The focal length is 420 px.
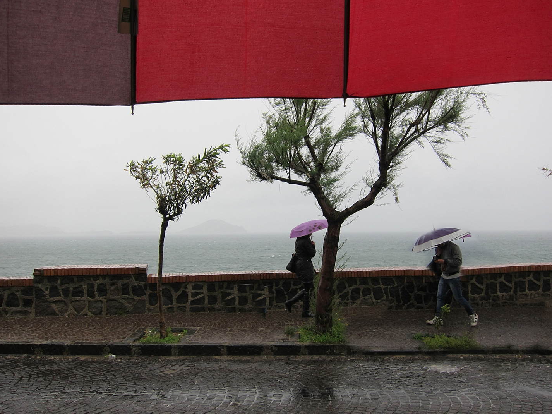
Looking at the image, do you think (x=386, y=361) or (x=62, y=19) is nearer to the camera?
(x=62, y=19)

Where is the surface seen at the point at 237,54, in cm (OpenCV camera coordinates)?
(-24, -94, 262)

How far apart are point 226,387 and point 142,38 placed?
397cm

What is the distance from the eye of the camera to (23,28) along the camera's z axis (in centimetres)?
245

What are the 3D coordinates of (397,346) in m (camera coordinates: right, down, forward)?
(1.87, 2.14, 6.51)

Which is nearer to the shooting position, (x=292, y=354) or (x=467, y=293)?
(x=292, y=354)

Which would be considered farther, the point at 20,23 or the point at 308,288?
the point at 308,288

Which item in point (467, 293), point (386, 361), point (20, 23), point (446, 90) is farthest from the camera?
point (467, 293)

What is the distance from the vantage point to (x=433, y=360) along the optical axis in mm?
6052

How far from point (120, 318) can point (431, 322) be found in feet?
19.3

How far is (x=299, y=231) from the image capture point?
8.40 meters

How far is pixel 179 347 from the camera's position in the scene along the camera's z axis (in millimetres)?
6513

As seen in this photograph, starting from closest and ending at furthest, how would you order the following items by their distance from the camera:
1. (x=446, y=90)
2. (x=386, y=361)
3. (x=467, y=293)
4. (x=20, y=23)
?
(x=20, y=23) → (x=386, y=361) → (x=446, y=90) → (x=467, y=293)

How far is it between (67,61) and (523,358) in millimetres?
6754

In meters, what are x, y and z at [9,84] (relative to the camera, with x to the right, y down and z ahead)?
(-1.57, -0.72, 2.49)

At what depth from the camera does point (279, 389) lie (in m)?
4.93

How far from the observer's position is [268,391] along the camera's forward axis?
4.84m

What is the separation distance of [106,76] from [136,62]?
202 mm

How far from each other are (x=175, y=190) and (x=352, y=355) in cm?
379

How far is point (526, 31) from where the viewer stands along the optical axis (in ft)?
8.33

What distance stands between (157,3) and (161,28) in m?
0.15

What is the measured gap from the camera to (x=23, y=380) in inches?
206

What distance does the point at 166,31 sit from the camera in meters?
2.63
